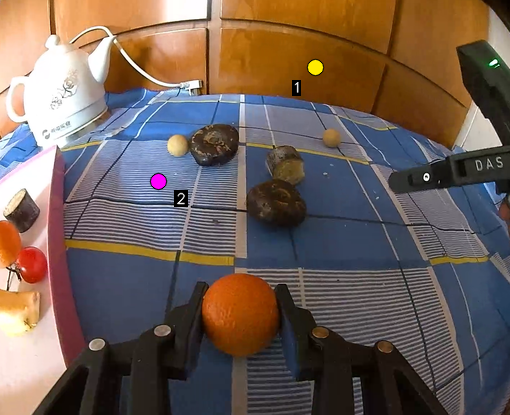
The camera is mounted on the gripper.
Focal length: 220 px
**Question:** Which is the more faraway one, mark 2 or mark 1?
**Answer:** mark 1

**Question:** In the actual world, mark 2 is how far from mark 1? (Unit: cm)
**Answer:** 40.1

